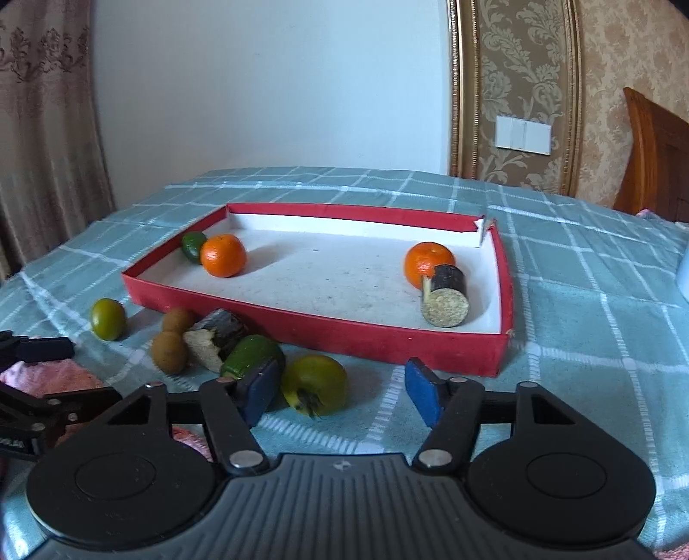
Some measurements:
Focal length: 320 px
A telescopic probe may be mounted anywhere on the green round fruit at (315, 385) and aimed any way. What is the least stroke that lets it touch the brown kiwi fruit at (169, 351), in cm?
Roughly 7.5 cm.
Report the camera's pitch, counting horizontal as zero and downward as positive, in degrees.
Roughly 32°.
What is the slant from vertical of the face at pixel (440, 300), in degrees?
Roughly 5°.
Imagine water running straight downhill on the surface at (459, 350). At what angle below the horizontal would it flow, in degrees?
Roughly 86°.
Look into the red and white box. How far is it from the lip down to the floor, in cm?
Roughly 3.2 cm.
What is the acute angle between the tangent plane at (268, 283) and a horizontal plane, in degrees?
Roughly 1°.
